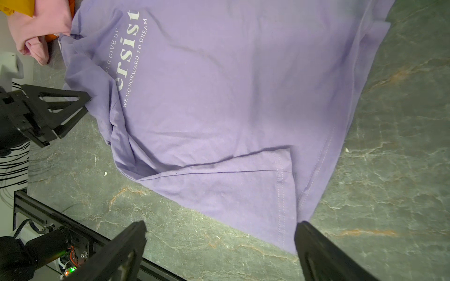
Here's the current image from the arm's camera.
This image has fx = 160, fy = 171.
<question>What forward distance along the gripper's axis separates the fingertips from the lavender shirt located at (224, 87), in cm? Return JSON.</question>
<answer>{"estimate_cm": 20.0}</answer>
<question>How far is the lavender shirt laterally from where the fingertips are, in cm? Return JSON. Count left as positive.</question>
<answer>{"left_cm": -0.4}</answer>
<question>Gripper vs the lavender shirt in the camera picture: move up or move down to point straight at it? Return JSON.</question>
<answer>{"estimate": "up"}</answer>
